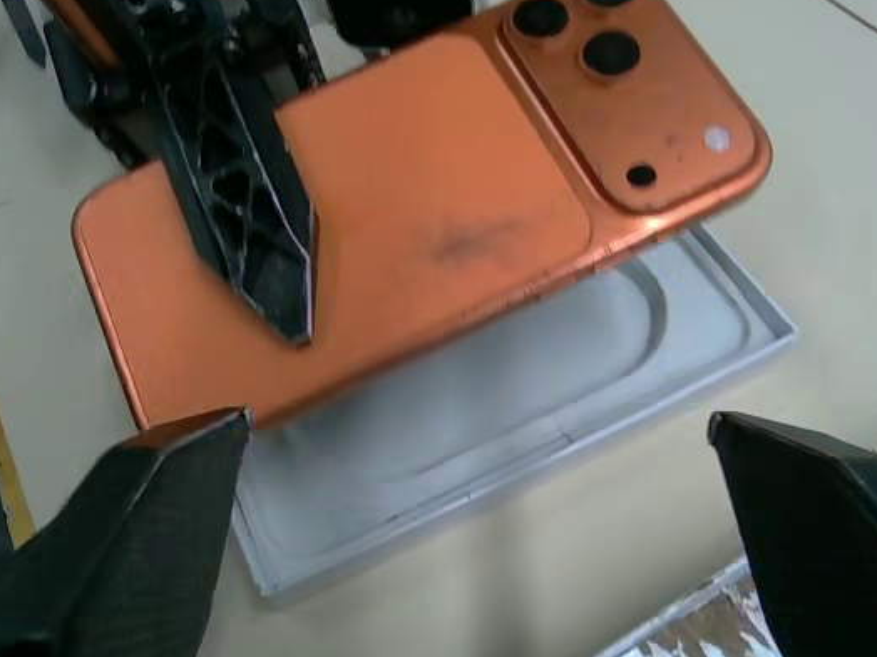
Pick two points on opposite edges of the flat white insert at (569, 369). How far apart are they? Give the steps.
Actual size ~ 17.9 cm
Opposite edges: (239, 532), (752, 280)
Size in the image = sqrt((752 - 239)**2 + (532 - 280)**2) = 572 px
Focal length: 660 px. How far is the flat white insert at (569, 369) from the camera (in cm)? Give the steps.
Distance from the camera = focal length * actual size / size in the image = 660 * 17.9 / 572 = 20.7 cm
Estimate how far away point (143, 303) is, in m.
0.138
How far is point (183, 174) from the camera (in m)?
0.140
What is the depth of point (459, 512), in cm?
18.7
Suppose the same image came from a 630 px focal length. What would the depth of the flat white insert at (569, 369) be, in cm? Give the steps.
Distance from the camera = focal length * actual size / size in the image = 630 * 17.9 / 572 = 19.7 cm
